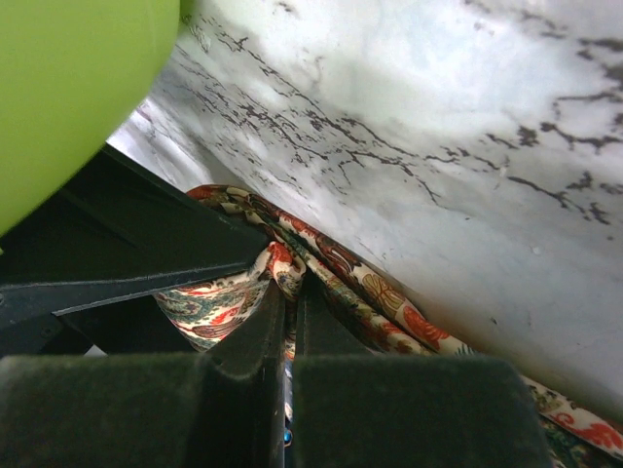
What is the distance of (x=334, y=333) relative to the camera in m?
0.090

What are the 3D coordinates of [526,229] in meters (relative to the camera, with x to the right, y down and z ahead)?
(0.033, -0.001, 0.058)

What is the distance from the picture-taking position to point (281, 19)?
2.73 inches

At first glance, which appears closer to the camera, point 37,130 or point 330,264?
point 37,130

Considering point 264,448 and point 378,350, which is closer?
point 264,448

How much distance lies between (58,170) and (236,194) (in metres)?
0.067

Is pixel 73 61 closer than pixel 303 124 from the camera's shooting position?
Yes

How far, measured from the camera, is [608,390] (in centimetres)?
6.7

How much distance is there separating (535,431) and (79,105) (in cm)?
8.5

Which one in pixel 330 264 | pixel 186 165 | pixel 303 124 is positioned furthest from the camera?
pixel 186 165

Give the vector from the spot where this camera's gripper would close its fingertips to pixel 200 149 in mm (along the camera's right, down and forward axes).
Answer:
(-40, -55, 6)

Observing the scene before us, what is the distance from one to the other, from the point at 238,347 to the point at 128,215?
0.206 ft

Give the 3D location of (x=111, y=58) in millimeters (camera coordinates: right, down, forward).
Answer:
(-38, -33, 71)

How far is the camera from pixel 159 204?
122mm

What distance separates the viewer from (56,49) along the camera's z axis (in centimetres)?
6.1

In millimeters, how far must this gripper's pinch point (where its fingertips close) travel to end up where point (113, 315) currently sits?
95

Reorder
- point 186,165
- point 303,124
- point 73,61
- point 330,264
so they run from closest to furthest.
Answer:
point 73,61 < point 303,124 < point 330,264 < point 186,165

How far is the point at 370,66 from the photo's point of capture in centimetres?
6.1

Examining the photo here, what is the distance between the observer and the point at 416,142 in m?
0.064

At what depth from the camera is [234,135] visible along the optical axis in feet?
0.393

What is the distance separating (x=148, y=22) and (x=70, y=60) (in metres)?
0.017

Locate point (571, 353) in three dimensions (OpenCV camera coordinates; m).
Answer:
(0.046, 0.021, 0.068)

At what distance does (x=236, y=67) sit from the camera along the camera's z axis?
0.093 metres

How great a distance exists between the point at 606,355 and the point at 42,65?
0.338ft

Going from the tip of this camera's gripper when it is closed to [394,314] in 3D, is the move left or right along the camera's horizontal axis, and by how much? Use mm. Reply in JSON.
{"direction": "right", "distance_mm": 27}

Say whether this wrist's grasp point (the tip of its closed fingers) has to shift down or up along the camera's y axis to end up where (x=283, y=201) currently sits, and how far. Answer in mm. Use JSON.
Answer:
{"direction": "up", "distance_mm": 31}

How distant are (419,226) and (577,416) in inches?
1.83
